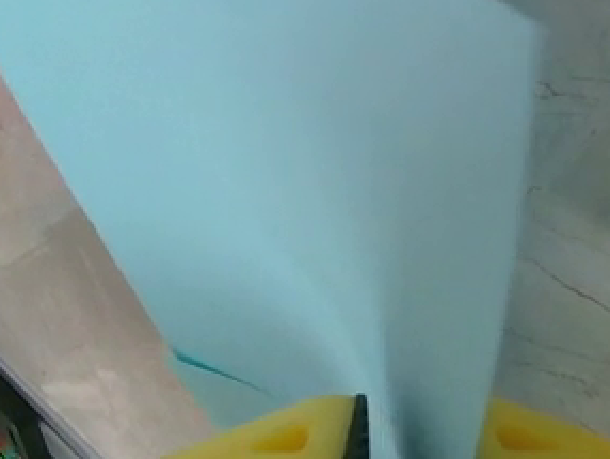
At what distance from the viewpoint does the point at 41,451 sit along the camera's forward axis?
1.382 ft

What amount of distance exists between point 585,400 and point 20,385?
32.8 centimetres

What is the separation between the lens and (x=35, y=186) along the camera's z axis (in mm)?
262

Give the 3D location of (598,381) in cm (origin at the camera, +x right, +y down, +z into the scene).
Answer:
(4.3, 2.2, 12.1)

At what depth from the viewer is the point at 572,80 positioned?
98mm

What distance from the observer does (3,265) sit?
13.03 inches

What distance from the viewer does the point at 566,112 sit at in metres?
0.10

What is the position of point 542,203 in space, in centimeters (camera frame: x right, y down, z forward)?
(3.2, -0.3, 11.2)

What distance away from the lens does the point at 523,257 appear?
0.393ft

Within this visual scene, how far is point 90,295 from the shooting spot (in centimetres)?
27.1

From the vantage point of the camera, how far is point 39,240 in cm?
28.4

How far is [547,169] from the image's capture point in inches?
4.27

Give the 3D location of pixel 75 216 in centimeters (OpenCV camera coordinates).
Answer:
(-6.5, -0.4, 24.8)
